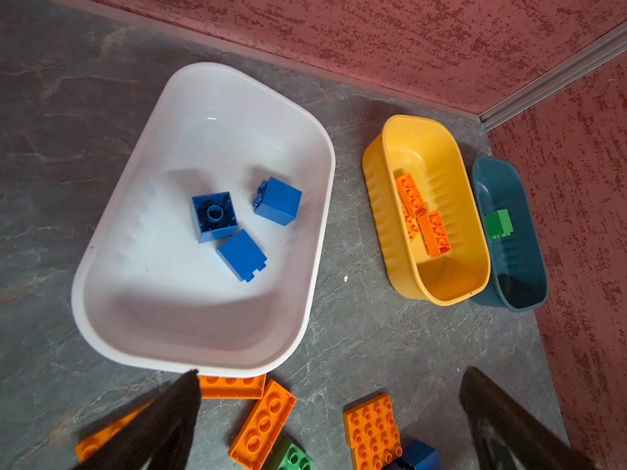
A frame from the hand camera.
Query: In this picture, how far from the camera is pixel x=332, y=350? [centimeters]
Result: 31.0
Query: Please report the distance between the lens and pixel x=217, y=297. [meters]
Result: 0.267
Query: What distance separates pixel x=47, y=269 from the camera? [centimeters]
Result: 22.2
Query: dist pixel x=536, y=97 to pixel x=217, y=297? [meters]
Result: 0.727
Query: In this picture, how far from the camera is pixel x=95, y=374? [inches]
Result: 8.7
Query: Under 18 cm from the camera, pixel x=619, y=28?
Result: No
